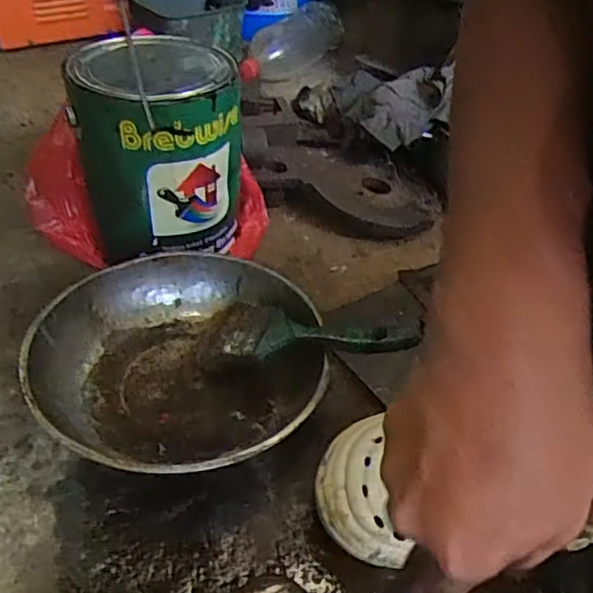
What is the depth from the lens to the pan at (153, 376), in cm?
52.6
